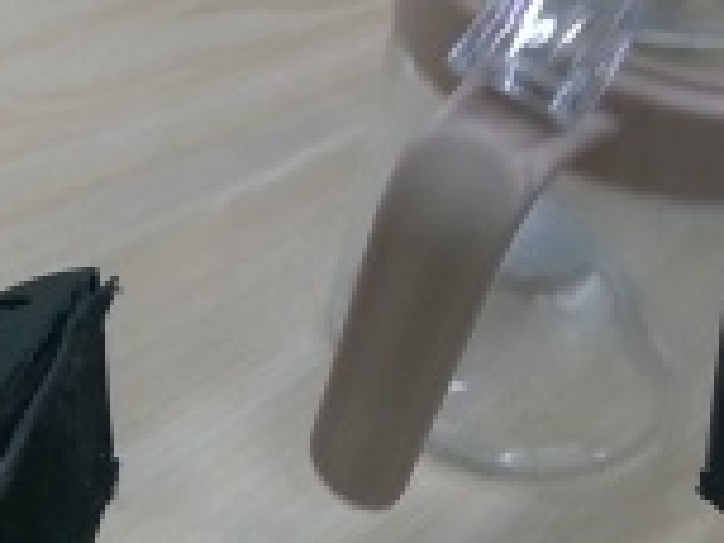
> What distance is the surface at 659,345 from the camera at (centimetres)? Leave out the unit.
18.2
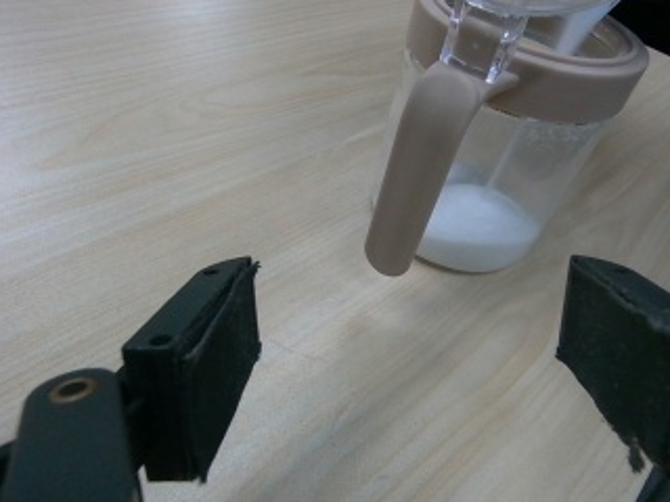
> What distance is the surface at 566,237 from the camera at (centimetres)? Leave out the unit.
21.5
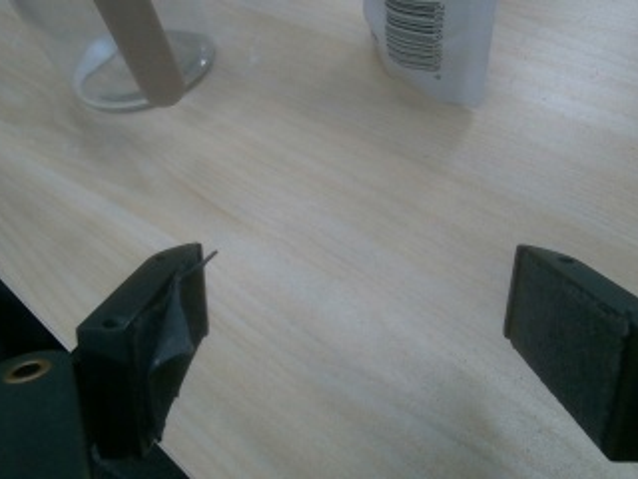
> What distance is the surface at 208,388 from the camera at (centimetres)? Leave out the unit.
13.4
